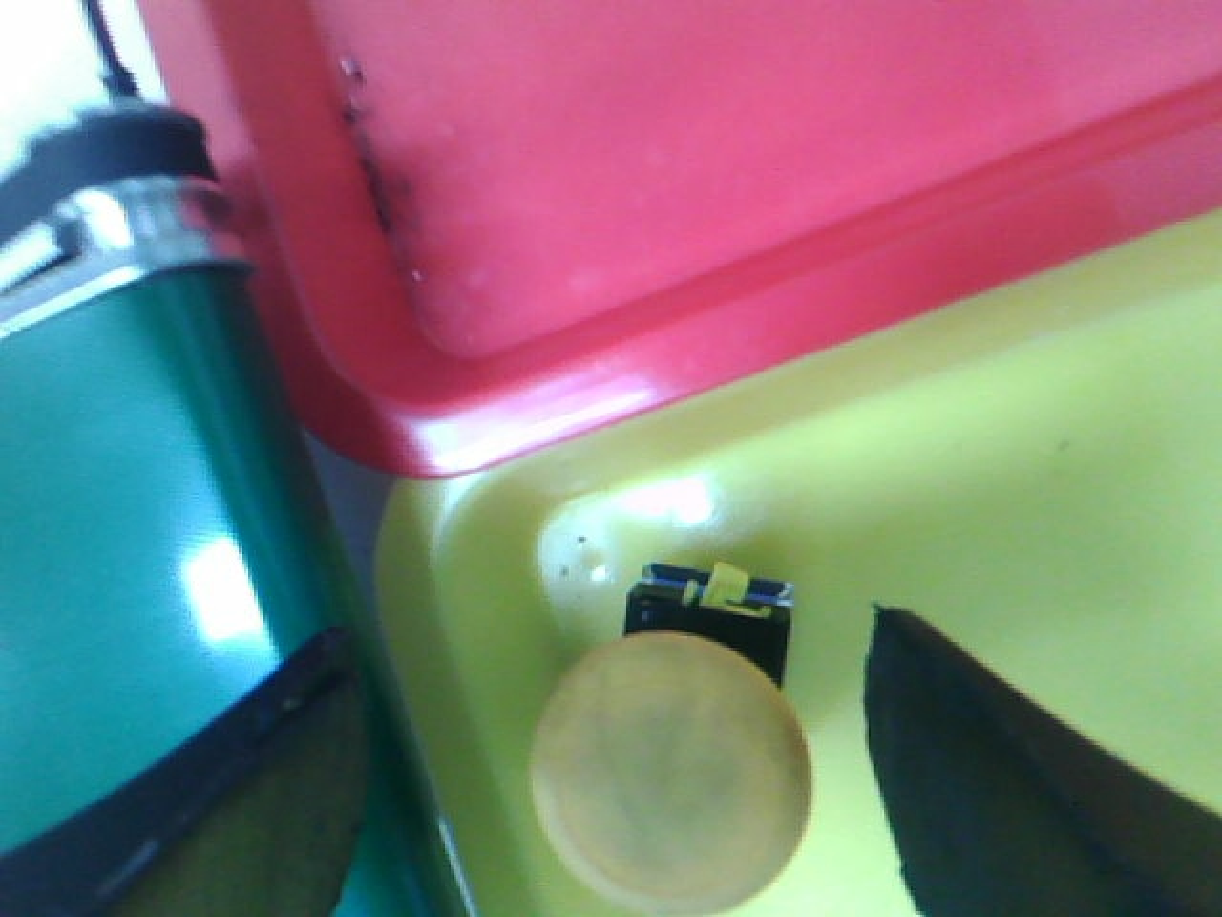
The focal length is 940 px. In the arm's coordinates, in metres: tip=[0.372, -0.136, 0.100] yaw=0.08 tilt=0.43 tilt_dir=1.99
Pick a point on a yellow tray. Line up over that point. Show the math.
Yellow tray: pixel (995, 467)
Spot straight below the gripper: (638, 680)
Gap right in the image ≈ 0.062 m
Gap up in the image ≈ 0.027 m
Image right, in the arm's axes = (cos(yaw), sin(yaw)) = (cos(0.08), sin(0.08)) = (0.997, 0.080)
Image up, in the arm's axes = (-sin(yaw), cos(yaw)) = (-0.080, 0.997)
Move = gap right × image right + gap up × image up = 0.062 × (0.997, 0.080) + 0.027 × (-0.080, 0.997) = (0.060, 0.032) m
New position = tip + move = (0.372, -0.136) + (0.060, 0.032) = (0.432, -0.104) m
Distance to move = √(0.060² + 0.032²) = 0.068 m
Lined up already (within 0.02 m)? 0.068 ≥ 0.02, so no
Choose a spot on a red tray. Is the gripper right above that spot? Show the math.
Red tray: pixel (569, 214)
Spot straight below the gripper: (638, 680)
Gap right in the image ≈ -0.022 m
Gap up in the image ≈ 0.083 m
Image right, in the arm's axes = (cos(yaw), sin(yaw)) = (cos(0.08), sin(0.08)) = (0.997, 0.080)
Image up, in the arm's axes = (-sin(yaw), cos(yaw)) = (-0.080, 0.997)
Move = gap right × image right + gap up × image up = -0.022 × (0.997, 0.080) + 0.083 × (-0.080, 0.997) = (-0.029, 0.081) m
New position = tip + move = (0.372, -0.136) + (-0.029, 0.081) = (0.343, -0.055) m
Distance to move = √((-0.029)² + 0.081²) = 0.086 m
Lined up (within 0.02 m)? 0.086 ≥ 0.02, so no
